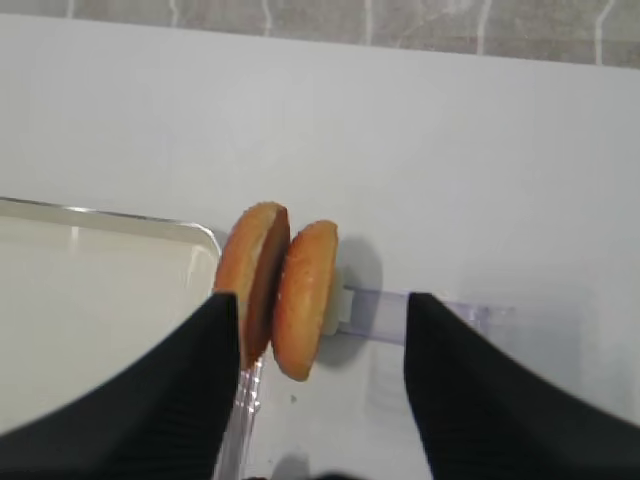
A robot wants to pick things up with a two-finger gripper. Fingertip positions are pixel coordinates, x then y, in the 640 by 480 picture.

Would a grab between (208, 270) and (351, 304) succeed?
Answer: Yes

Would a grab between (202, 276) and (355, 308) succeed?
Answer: Yes

